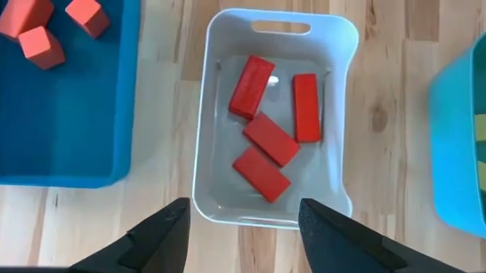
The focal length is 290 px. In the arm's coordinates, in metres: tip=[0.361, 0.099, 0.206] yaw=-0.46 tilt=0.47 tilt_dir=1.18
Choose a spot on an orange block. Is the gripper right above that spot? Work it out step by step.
Orange block: pixel (27, 13)
Going straight down, the gripper lands at: (240, 203)
Offset right in the picture ≈ -0.233 m
Offset up in the picture ≈ 0.208 m
Picture right, in the arm's axes = (cos(yaw), sin(yaw)) = (cos(-0.46), sin(-0.46)) = (0.896, -0.444)
Picture up, in the arm's axes = (-sin(yaw), cos(yaw)) = (0.444, 0.896)
Move = offset right · picture right + offset up · picture up = -0.233 · (0.896, -0.444) + 0.208 · (0.444, 0.896) = (-0.116, 0.290) m
Target = tip + move = (0.361, 0.099) + (-0.116, 0.290) = (0.245, 0.389) m
Length of the move = √((-0.116)² + 0.290²) = 0.312 m
Lined up (within 0.02 m)? 0.312 ≥ 0.02, so no
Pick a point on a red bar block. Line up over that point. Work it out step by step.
Red bar block: pixel (305, 89)
Going straight down, the gripper lands at: (240, 203)
Offset right in the picture ≈ 0.073 m
Offset up in the picture ≈ 0.125 m
Picture right, in the arm's axes = (cos(yaw), sin(yaw)) = (cos(-0.46), sin(-0.46)) = (0.896, -0.444)
Picture up, in the arm's axes = (-sin(yaw), cos(yaw)) = (0.444, 0.896)
Move = offset right · picture right + offset up · picture up = 0.073 · (0.896, -0.444) + 0.125 · (0.444, 0.896) = (0.121, 0.080) m
Target = tip + move = (0.361, 0.099) + (0.121, 0.080) = (0.482, 0.179) m
Length of the move = √(0.121² + 0.080²) = 0.145 m
Lined up before the move (within 0.02 m)? 0.145 ≥ 0.02, so no
